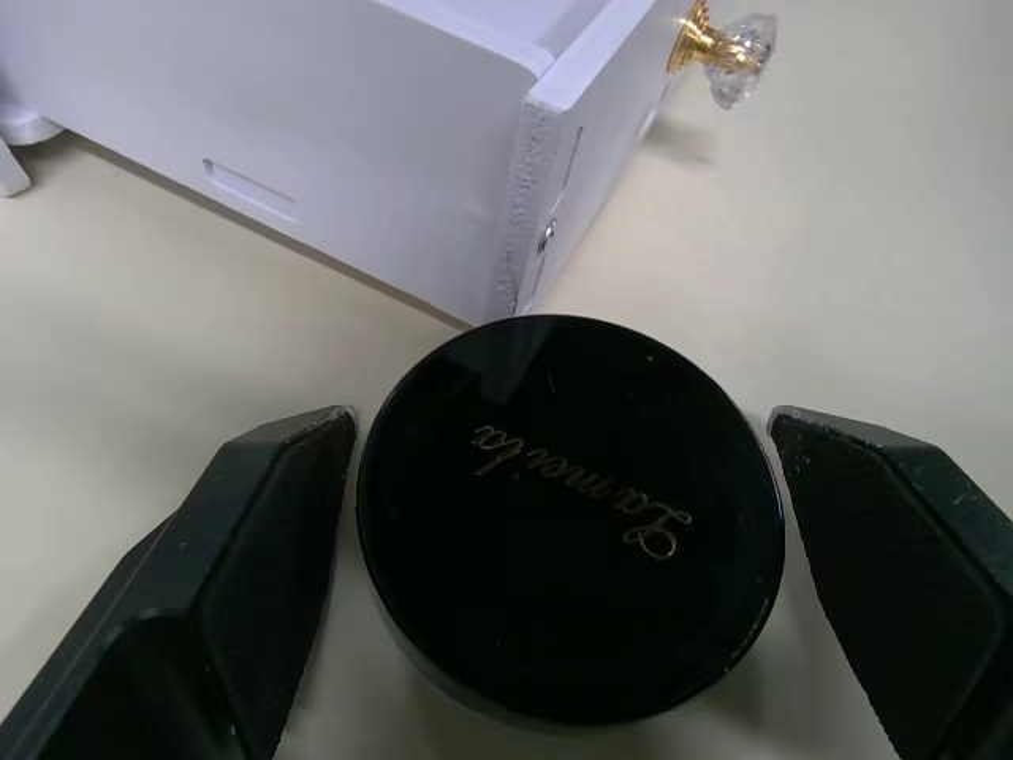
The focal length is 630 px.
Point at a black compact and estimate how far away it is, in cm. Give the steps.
Pixel: (572, 518)
Endpoints: (358, 520), (782, 520)
Size in pixels = 782 - 358 = 424 px
Real size ≈ 5.0 cm
Distance from the camera = focal length · real size / size in pixels = 630 · 5.0 / 424 = 7.4 cm
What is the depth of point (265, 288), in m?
0.115
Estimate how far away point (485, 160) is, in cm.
8.1
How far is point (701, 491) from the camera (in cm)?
7.7
